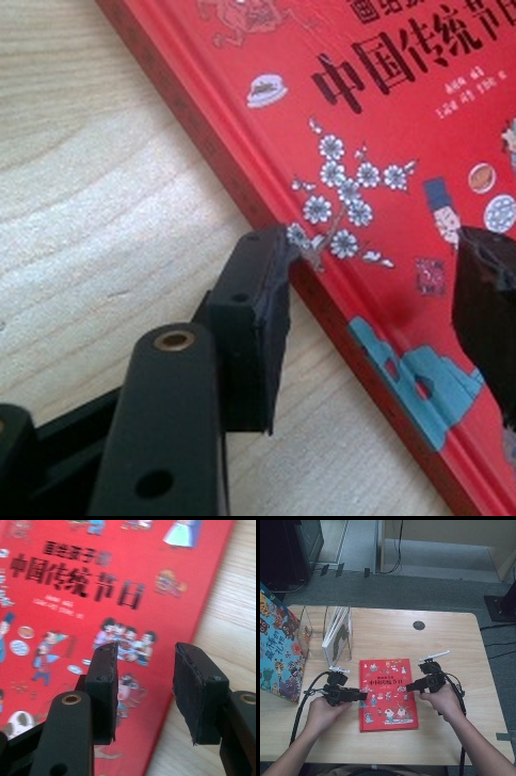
- What's the distance from my viewpoint to the surface at x=400, y=306, in centimeters? Round it. Leave out the unit.
= 10
- What's the as-the-crow-flies distance from the surface at x=237, y=50 to the red book @ x=471, y=162, in centimeters? Round it. Leave out the unit.
= 7
- Now determine: the surface at x=74, y=146 or the red book @ x=471, y=162, which is farther from the camera?
= red book @ x=471, y=162
- So how far away from us is the surface at x=192, y=315 in this picture, in centimeters? Round it. Leave out the unit.
= 10
- Is the surface at x=237, y=50 less than 5 centimeters away from where the picture was taken? True or false?
= False
- What's the camera depth reading for the surface at x=39, y=168, in centimeters? Round it. Leave out the unit.
= 10
- Say how far the surface at x=74, y=146 is from the surface at x=192, y=315. Answer in centimeters. Round it. Leave out the unit.
= 4
